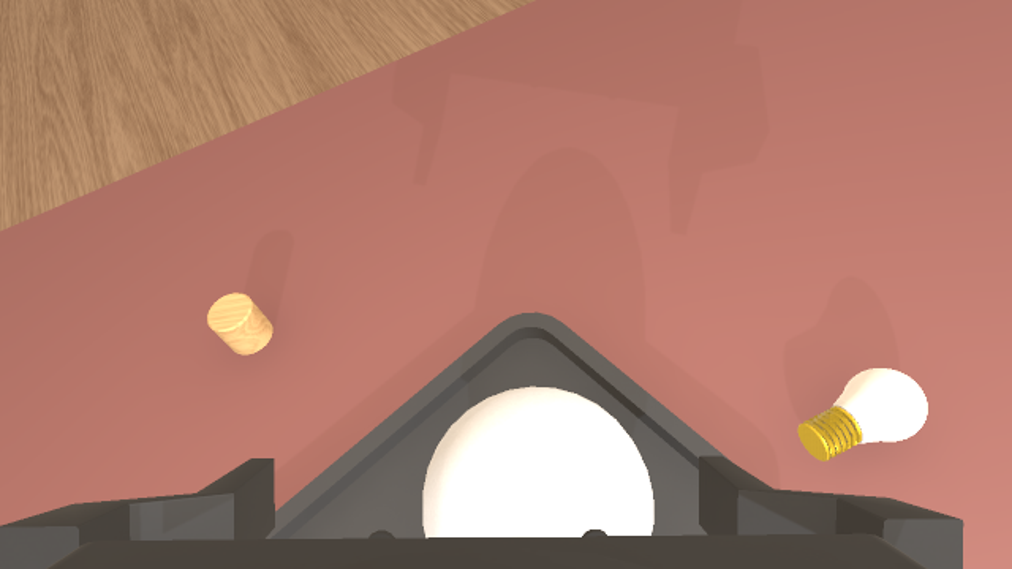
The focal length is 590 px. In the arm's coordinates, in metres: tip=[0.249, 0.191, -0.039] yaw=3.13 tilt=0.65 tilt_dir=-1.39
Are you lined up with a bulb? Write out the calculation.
Bulb: at (867, 414)
Spot straight below the gripper: (489, 492)
Gap right in the image ≈ 0.117 m
Gap up in the image ≈ 0.033 m
Image right, in the arm's axes = (cos(yaw), sin(yaw)) = (cos(3.13), sin(3.13)) = (-1.000, 0.012)
Image up, in the arm's axes = (-sin(yaw), cos(yaw)) = (-0.012, -1.000)
Move = gap right · image right + gap up · image up = 0.117 · (-1.000, 0.012) + 0.033 · (-0.012, -1.000) = (-0.117, -0.032) m
New position = tip + move = (0.249, 0.191) + (-0.117, -0.032) = (0.132, 0.159) m
Length of the move = √((-0.117)² + (-0.032)²) = 0.121 m
Lined up (within 0.02 m)? 0.121 ≥ 0.02, so no
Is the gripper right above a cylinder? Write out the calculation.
Cylinder: at (239, 323)
Spot straight below the gripper: (489, 492)
Gap right in the image ≈ -0.111 m
Gap up in the image ≈ 0.088 m
Image right, in the arm's axes = (cos(yaw), sin(yaw)) = (cos(3.13), sin(3.13)) = (-1.000, 0.012)
Image up, in the arm's axes = (-sin(yaw), cos(yaw)) = (-0.012, -1.000)
Move = gap right · image right + gap up · image up = -0.111 · (-1.000, 0.012) + 0.088 · (-0.012, -1.000) = (0.110, -0.089) m
New position = tip + move = (0.249, 0.191) + (0.110, -0.089) = (0.359, 0.102) m
Length of the move = √(0.110² + (-0.089)²) = 0.141 m
Lined up (within 0.02 m)? 0.141 ≥ 0.02, so no
